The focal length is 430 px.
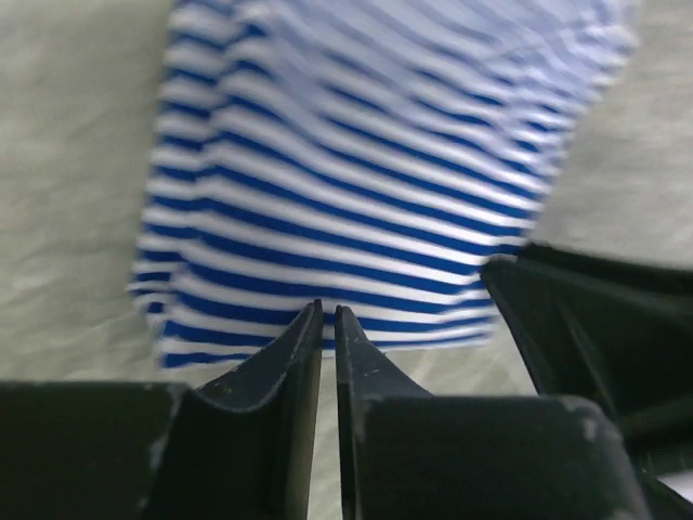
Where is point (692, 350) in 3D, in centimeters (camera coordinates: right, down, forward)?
(11.8, 3.0, 14.2)

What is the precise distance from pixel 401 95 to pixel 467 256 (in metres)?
0.085

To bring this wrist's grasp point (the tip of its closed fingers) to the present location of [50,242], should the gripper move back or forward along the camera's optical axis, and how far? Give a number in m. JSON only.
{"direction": "back", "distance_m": 0.021}

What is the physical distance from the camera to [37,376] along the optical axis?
0.143 meters

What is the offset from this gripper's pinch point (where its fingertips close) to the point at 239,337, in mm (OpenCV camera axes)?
(-36, 12, 19)

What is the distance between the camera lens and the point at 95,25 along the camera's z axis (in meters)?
0.114

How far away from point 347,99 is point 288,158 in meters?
0.032

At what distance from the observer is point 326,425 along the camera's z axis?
242 millimetres

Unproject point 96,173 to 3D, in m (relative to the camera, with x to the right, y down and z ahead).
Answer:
(-0.076, -0.027, 0.128)

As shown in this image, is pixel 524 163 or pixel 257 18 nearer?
pixel 257 18

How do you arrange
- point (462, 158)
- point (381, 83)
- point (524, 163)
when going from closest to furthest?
point (381, 83) → point (462, 158) → point (524, 163)

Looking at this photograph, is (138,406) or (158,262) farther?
(158,262)

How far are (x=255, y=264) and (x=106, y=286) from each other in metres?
0.051

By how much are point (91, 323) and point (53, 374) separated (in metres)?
0.022

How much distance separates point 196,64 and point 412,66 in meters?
0.083

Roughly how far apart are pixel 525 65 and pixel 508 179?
0.176ft

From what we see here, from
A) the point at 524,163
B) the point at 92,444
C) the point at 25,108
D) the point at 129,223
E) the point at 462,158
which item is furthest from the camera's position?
the point at 524,163

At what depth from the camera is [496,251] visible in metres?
0.219

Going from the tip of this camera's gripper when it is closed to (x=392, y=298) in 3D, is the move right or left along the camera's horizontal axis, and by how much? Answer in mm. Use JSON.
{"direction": "right", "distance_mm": 28}

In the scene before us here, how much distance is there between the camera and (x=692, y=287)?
178 mm

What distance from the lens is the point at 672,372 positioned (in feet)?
0.478

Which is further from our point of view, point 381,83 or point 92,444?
point 381,83

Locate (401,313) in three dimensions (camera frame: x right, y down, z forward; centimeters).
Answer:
(2.7, 2.5, 20.5)

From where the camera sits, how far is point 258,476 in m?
0.062

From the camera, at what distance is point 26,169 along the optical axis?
11.8cm

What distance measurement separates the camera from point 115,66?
12.0cm

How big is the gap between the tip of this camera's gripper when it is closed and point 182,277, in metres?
0.054
